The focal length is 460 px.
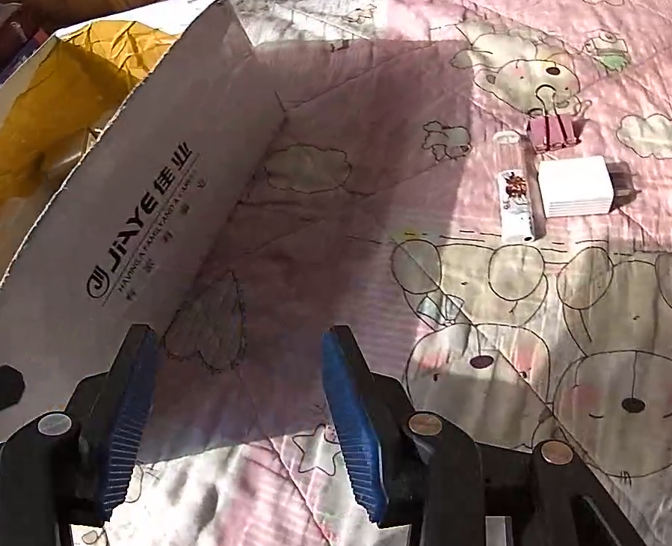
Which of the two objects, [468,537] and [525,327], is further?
[525,327]

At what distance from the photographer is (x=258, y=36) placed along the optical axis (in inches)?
17.01

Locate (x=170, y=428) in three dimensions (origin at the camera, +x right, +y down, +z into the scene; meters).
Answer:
(-0.092, 0.093, 0.246)

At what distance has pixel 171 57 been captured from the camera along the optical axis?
22.7 cm

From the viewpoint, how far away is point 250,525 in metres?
0.208

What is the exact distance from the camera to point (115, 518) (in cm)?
22.2

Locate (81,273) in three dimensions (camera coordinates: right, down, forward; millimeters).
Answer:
(-127, 3, 206)

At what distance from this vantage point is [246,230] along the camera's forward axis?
1.009ft

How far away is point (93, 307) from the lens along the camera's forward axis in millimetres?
219

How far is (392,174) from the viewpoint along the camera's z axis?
300mm

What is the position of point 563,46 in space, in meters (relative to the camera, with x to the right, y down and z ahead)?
(0.199, -0.175, 0.317)

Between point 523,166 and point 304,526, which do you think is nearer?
point 304,526

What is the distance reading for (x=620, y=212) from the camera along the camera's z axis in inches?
9.44

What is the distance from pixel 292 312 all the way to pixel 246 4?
41.8cm

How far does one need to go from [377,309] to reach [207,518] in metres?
0.146

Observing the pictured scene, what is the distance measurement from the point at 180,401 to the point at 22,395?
94 mm

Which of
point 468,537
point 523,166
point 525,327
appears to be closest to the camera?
point 468,537

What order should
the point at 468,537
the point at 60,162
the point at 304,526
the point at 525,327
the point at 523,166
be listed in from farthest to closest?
the point at 60,162 → the point at 523,166 → the point at 525,327 → the point at 304,526 → the point at 468,537

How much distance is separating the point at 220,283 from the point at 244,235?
3.7 cm

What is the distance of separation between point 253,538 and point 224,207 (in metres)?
0.210

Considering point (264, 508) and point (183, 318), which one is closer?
point (264, 508)

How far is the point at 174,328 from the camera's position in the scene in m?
0.282

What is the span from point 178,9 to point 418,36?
20.7 centimetres
